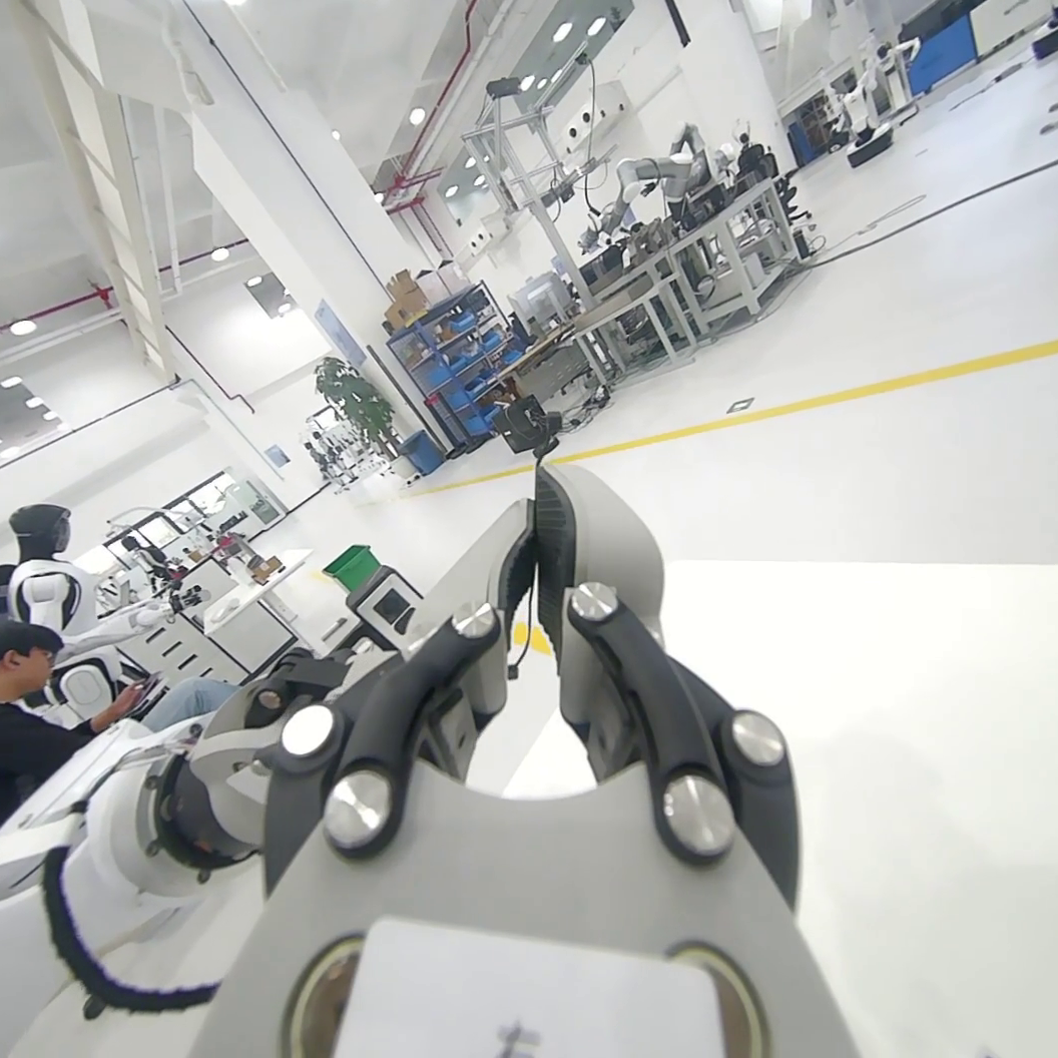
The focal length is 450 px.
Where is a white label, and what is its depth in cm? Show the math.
Position in the image: (434, 990)
Endpoints: (353, 988), (713, 988)
Size in pixels = 713 - 353 = 360 px
Actual size ≈ 3.7 cm
Depth = focal length * actual size / size in pixels = 450 * 3.7 / 360 = 4.6 cm
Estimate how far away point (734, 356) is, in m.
3.015
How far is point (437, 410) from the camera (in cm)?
460.4
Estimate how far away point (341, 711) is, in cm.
7.5
